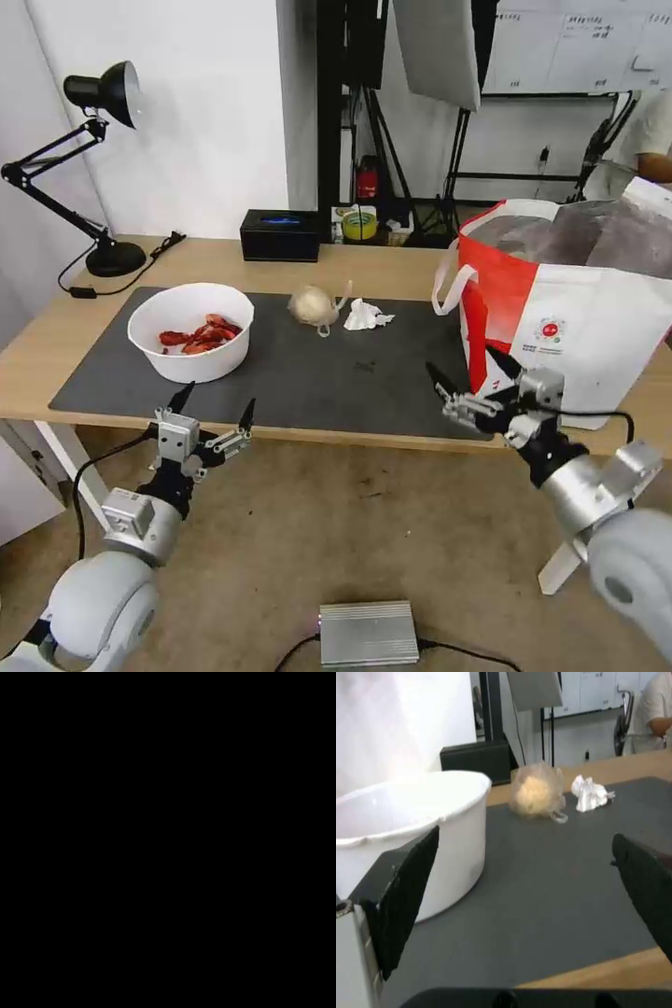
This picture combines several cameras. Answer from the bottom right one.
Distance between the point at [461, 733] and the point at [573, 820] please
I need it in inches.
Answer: Roughly 19.8 in
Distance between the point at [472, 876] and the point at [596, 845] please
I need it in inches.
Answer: Roughly 7.5 in
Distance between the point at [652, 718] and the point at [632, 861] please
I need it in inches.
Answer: Roughly 96.8 in
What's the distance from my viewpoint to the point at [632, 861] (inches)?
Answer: Roughly 4.1 in
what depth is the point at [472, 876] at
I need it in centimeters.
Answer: Roughly 28.3 cm
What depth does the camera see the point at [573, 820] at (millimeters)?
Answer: Roughly 421 mm
